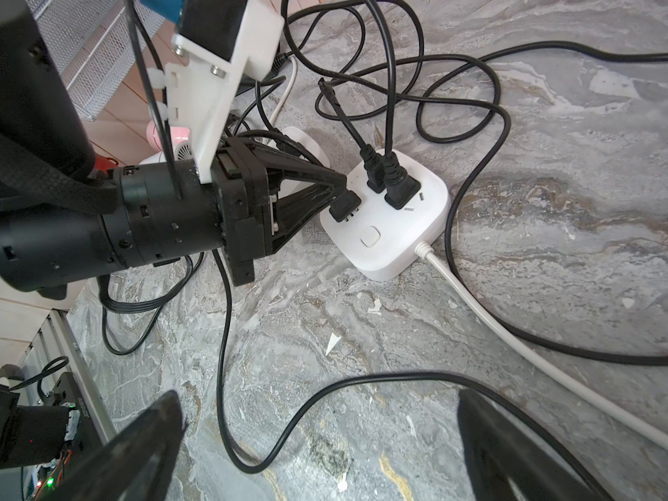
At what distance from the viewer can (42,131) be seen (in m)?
0.102

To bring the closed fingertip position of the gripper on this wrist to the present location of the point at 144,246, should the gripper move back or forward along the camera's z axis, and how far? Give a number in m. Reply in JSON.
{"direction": "forward", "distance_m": 0.056}

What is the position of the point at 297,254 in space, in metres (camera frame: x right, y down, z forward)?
(-0.043, 0.004, 0.314)

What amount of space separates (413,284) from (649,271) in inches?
5.45

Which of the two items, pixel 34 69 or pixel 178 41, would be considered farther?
pixel 178 41

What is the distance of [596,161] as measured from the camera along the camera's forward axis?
21.3cm

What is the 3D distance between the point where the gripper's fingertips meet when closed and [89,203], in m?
0.134

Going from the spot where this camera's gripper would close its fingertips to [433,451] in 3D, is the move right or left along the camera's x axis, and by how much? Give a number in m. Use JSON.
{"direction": "right", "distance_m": 0.070}

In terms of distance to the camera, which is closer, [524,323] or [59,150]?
[59,150]

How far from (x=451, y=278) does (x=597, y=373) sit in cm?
9.2

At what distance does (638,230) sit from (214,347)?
0.374 meters

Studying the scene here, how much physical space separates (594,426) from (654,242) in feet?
0.363

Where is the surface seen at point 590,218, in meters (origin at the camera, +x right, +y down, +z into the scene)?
(0.176, -0.021, 0.201)

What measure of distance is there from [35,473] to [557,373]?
0.617 metres

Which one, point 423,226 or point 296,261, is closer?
point 423,226

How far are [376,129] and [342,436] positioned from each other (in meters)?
0.292

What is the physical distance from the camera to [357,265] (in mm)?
238

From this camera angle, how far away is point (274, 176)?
0.176 m

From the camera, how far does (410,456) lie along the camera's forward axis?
0.197 metres

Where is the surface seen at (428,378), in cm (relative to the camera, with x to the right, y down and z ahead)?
(6.5, 8.4, 20.1)

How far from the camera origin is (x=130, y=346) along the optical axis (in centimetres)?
39.3

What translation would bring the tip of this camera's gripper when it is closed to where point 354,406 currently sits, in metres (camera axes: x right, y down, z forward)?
(0.019, 0.066, 0.129)

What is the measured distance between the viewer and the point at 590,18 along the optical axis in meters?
0.257

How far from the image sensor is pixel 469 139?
0.268 m

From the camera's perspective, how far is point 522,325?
0.643ft

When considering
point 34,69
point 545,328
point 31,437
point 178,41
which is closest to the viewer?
point 34,69

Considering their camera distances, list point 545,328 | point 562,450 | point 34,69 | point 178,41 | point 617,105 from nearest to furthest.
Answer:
point 34,69 → point 178,41 → point 562,450 → point 545,328 → point 617,105
